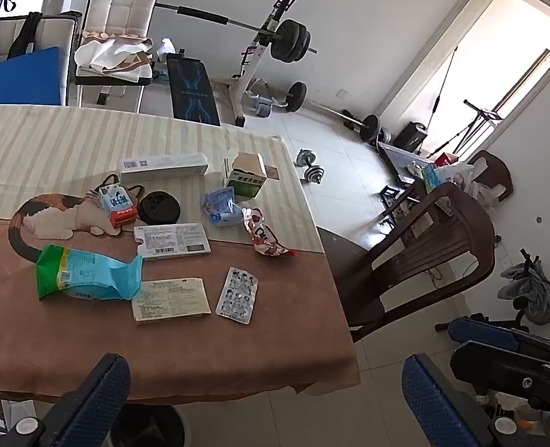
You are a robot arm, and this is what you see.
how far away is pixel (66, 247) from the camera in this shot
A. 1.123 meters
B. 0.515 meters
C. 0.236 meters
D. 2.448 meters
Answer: B
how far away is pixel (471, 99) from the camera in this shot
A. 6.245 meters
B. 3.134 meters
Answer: B
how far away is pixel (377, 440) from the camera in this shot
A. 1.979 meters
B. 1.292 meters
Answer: B
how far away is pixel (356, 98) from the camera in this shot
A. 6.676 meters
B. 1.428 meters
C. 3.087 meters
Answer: C
